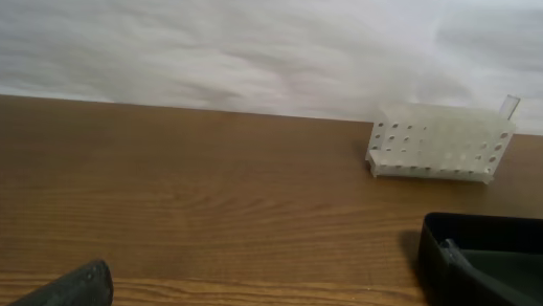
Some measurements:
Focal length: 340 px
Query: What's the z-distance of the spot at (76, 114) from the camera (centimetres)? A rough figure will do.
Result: It's about 57 centimetres away.
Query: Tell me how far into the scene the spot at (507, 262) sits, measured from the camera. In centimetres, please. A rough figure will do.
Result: I'd say 35 centimetres.
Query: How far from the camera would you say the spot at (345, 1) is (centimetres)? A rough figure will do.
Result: 54 centimetres from the camera.
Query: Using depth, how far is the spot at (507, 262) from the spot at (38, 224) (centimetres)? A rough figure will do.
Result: Around 49 centimetres, point to point.
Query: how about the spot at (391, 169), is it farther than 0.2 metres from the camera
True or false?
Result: true
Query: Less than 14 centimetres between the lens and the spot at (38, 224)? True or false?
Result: false
